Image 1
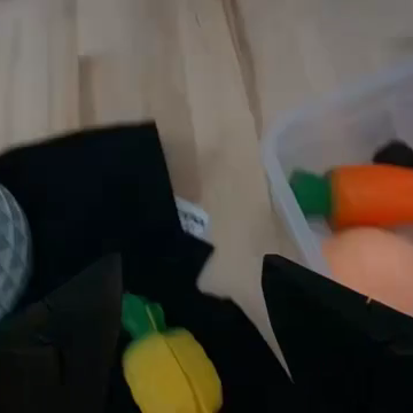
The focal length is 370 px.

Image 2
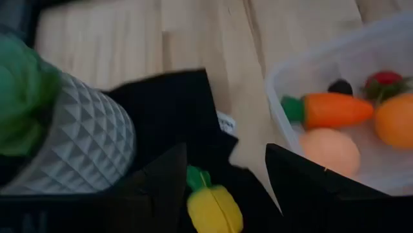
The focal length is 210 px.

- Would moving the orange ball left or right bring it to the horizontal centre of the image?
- left
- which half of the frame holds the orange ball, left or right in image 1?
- right
